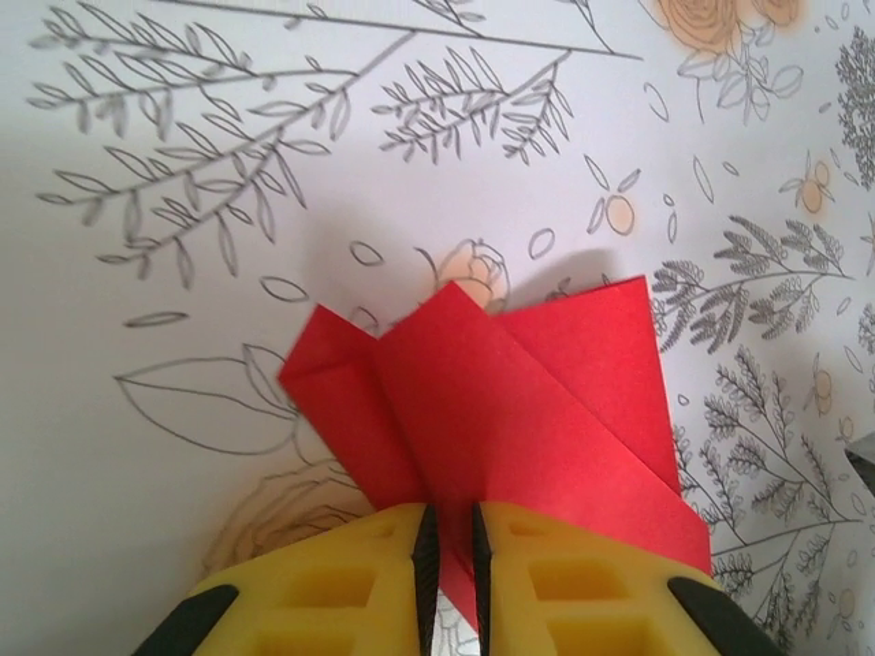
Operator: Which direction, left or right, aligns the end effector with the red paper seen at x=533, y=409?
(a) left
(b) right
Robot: (b)
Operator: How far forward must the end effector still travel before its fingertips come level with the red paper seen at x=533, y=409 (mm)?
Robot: 16 mm
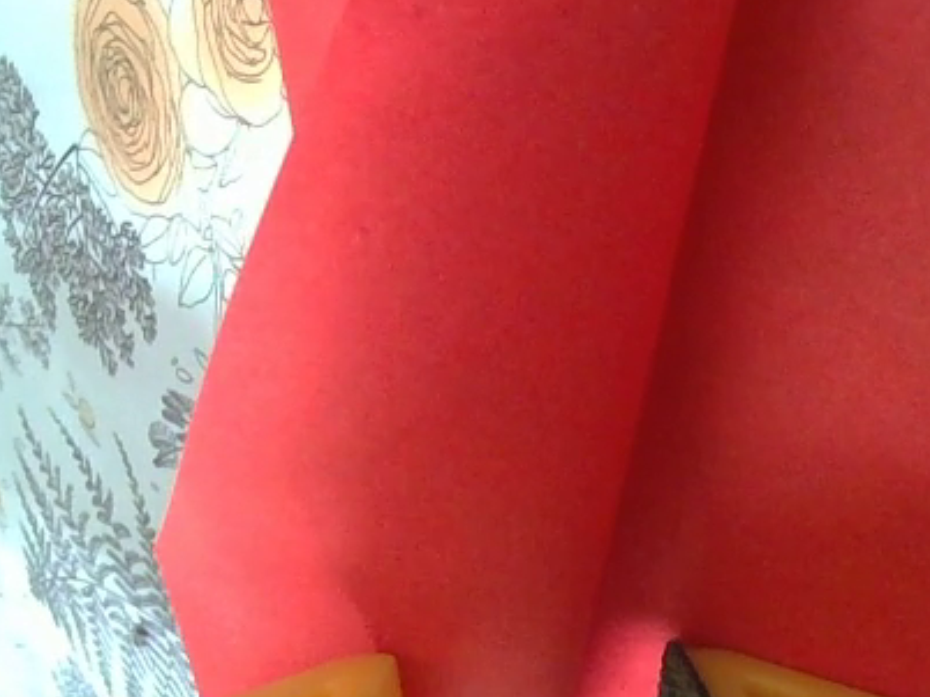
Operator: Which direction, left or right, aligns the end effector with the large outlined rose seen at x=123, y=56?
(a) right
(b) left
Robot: (b)
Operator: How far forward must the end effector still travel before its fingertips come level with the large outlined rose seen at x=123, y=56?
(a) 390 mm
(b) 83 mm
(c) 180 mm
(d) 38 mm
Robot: (b)
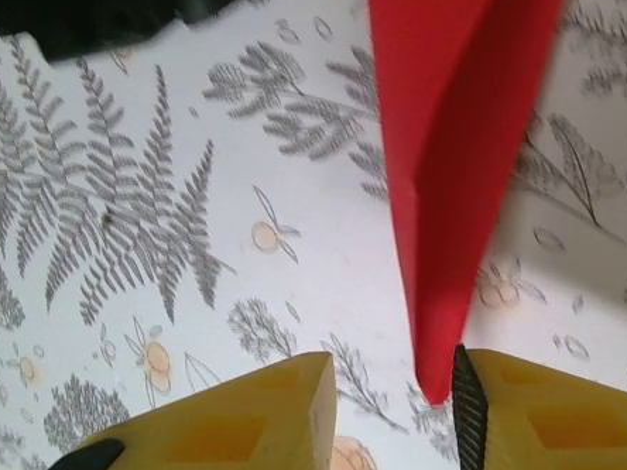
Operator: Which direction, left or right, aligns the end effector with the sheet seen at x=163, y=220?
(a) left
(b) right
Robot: (a)
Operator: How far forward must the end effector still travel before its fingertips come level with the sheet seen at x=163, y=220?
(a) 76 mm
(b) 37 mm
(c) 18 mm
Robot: (a)
